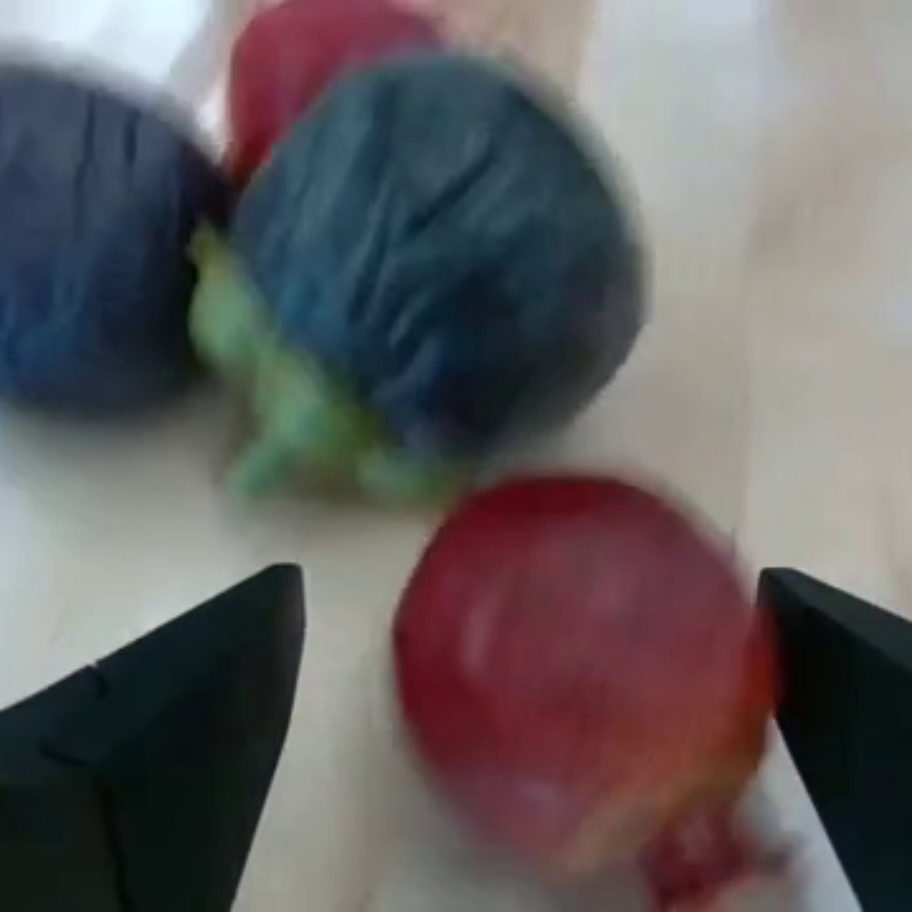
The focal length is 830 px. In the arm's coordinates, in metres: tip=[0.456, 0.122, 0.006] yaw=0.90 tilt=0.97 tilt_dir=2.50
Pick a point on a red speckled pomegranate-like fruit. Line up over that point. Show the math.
Red speckled pomegranate-like fruit: at (581, 634)
Going straight down, the gripper lands at: (535, 601)
Gap right in the image ~ 0.001 m
Gap up in the image ~ -0.018 m
Image right, in the arm's axes = (cos(yaw), sin(yaw)) = (cos(0.90), sin(0.90)) = (0.622, 0.783)
Image up, in the arm's axes = (-sin(yaw), cos(yaw)) = (-0.783, 0.622)
Move = gap right * image right + gap up * image up = 0.001 * (0.622, 0.783) + (-0.018) * (-0.783, 0.622) = (0.015, -0.010) m
New position = tip + move = (0.456, 0.122) + (0.015, -0.010) = (0.471, 0.112) m
Distance to move = sqrt(0.015**2 + (-0.010)**2) = 0.018 m
Already lined up (within 0.02 m)? 0.018 < 0.02, so yes
